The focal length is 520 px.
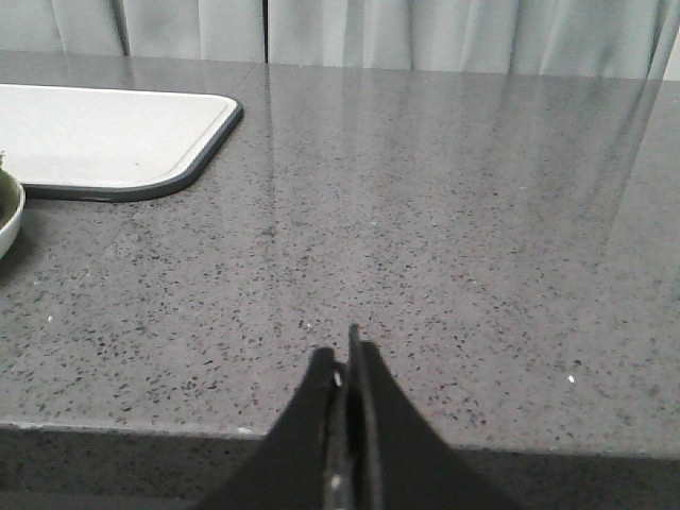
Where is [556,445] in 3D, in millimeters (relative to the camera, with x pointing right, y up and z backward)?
(78, -72, -187)

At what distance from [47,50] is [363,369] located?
0.813m

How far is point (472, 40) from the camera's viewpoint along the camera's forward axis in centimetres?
71.0

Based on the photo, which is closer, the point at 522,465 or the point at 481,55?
the point at 522,465

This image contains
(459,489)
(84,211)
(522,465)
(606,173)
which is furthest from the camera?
(606,173)

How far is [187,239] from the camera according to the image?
11.86 inches

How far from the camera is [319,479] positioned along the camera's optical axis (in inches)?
2.64

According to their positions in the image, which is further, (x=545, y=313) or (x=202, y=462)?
(x=545, y=313)

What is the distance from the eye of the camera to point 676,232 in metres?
0.334

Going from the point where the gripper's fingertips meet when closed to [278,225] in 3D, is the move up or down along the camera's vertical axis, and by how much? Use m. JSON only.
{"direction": "up", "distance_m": 0.042}

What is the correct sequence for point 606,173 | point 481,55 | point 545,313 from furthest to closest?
point 481,55, point 606,173, point 545,313

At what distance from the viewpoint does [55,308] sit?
0.243 m

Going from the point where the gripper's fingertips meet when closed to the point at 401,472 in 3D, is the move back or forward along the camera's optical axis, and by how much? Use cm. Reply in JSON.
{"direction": "back", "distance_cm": 4.8}

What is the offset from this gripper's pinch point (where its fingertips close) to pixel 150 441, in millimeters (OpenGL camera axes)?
(-69, -38, -69)

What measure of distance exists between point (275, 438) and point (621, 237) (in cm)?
31.0

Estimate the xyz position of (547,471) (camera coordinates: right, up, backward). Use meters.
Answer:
(0.074, -0.081, -0.186)

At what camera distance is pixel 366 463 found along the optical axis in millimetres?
75

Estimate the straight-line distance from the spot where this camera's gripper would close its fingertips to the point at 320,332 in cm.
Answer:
11.9

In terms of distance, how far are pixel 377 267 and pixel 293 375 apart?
0.092 metres

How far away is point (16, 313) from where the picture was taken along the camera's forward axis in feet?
0.779

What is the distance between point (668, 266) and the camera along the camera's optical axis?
0.974 feet

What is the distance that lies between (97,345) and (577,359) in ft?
0.670

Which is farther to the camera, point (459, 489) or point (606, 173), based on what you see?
point (606, 173)

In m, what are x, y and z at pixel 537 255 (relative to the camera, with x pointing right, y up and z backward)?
(0.115, -0.007, -0.302)

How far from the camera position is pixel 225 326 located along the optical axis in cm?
23.5

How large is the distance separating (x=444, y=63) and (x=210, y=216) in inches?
20.36

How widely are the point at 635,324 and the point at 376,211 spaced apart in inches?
6.27
